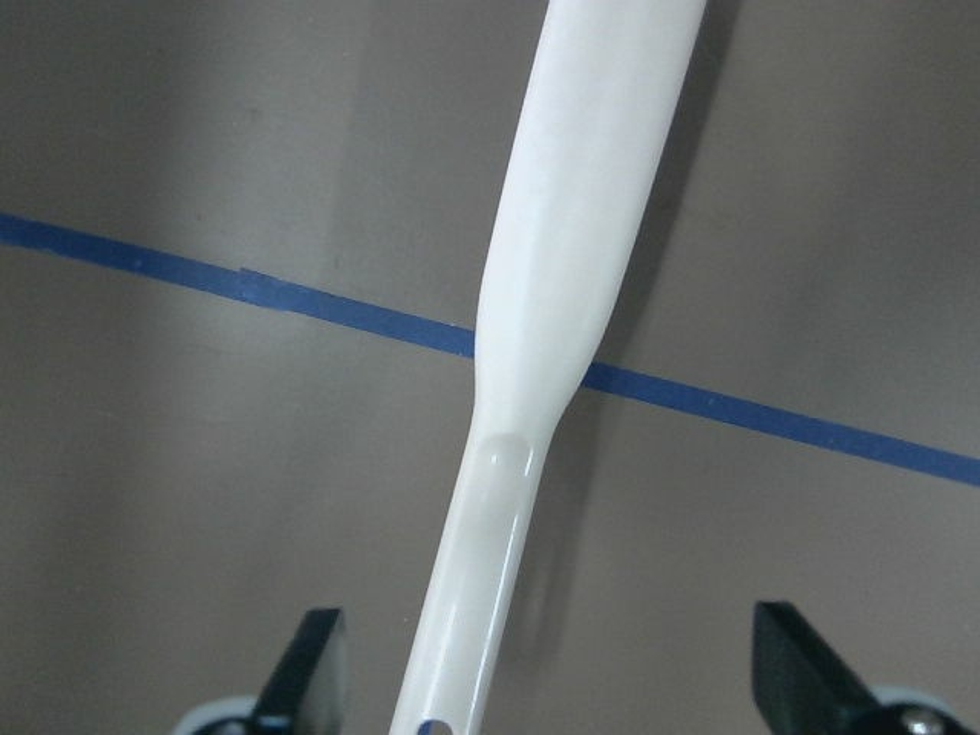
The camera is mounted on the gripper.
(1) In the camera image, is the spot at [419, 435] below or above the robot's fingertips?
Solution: Above
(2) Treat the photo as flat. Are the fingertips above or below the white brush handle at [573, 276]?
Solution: Below
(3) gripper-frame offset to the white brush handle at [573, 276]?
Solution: Right: 9 mm, up: 80 mm and forward: 38 mm
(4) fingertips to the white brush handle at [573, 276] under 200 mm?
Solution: Yes
